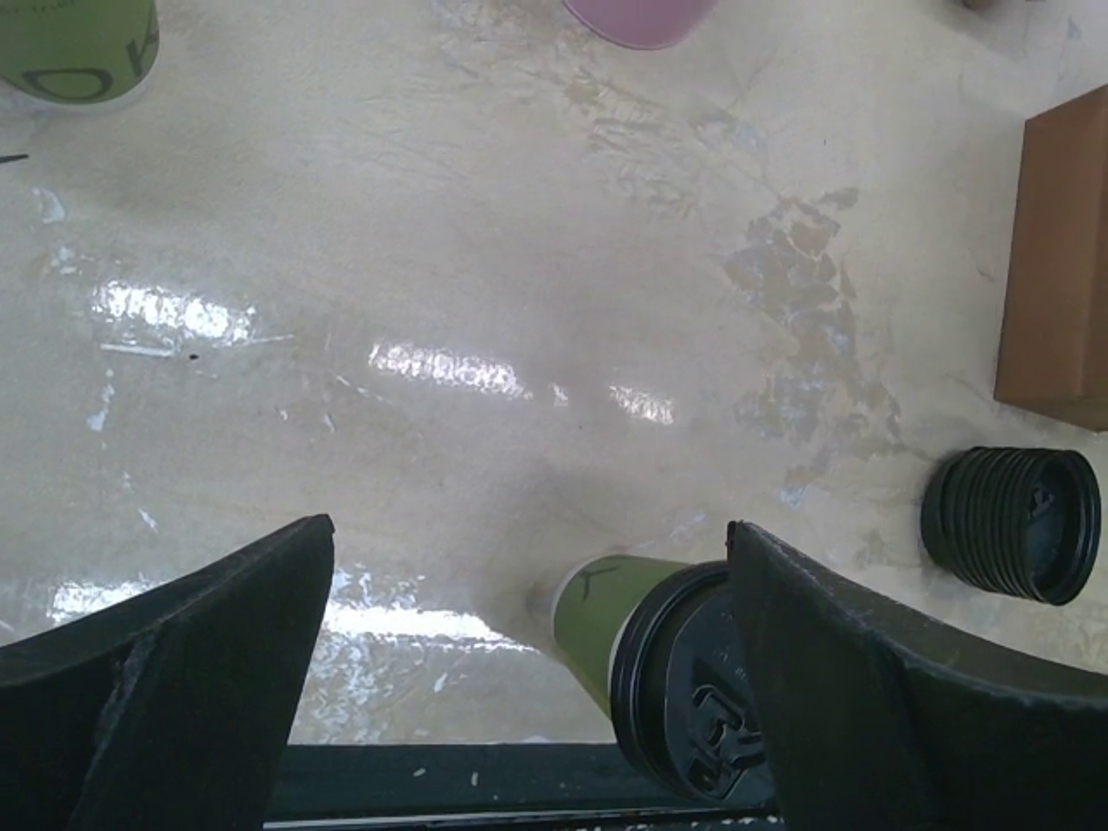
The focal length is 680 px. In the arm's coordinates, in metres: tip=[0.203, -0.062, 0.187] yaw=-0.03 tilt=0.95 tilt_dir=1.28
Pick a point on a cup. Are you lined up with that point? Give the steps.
Cup: at (82, 52)
Going straight down, the gripper lands at: (413, 494)
Gap right in the image ≈ -0.123 m
Gap up in the image ≈ 0.154 m
Image right, in the arm's axes = (cos(yaw), sin(yaw)) = (cos(-0.03), sin(-0.03)) = (1.000, -0.030)
Image up, in the arm's axes = (-sin(yaw), cos(yaw)) = (0.030, 1.000)
Move = gap right × image right + gap up × image up = -0.123 × (1.000, -0.030) + 0.154 × (0.030, 1.000) = (-0.118, 0.158) m
Target = tip + move = (0.203, -0.062) + (-0.118, 0.158) = (0.085, 0.096) m
Distance to move = √((-0.118)² + 0.158²) = 0.197 m
Lined up (within 0.02 m)? 0.197 ≥ 0.02, so no
